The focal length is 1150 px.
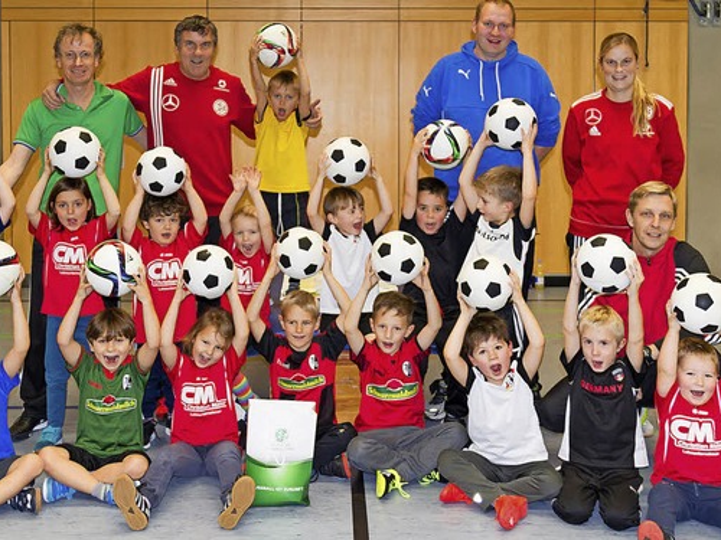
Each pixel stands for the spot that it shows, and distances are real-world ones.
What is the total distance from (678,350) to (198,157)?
3205 mm

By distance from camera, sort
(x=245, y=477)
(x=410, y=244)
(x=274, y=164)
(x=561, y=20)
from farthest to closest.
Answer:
(x=561, y=20)
(x=274, y=164)
(x=410, y=244)
(x=245, y=477)

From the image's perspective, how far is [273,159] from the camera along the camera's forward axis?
7290 mm

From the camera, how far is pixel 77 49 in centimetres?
640

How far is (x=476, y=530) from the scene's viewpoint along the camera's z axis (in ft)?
16.2

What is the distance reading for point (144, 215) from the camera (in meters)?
6.36

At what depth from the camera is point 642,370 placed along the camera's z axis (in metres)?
5.40

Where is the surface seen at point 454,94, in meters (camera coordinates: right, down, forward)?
(0.56, -1.05, 6.86)

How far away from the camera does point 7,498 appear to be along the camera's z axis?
5.03m

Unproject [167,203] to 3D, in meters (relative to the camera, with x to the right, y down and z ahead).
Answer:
(-1.07, -0.37, 6.32)

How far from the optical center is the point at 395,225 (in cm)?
1276

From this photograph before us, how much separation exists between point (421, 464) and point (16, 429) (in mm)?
2367

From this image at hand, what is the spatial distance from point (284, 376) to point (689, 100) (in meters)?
8.50

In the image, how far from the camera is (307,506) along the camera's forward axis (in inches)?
205

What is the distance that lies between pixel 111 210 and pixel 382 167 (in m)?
7.04

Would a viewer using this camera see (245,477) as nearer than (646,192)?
Yes

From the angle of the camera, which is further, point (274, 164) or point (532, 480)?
point (274, 164)

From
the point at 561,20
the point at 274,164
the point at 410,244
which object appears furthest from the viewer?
the point at 561,20

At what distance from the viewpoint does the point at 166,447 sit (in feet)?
18.3

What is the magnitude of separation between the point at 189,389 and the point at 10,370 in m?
0.88

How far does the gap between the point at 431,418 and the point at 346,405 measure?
593 mm

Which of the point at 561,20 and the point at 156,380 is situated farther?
the point at 561,20

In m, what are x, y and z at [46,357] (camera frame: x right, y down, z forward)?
(-1.70, 0.48, 6.19)
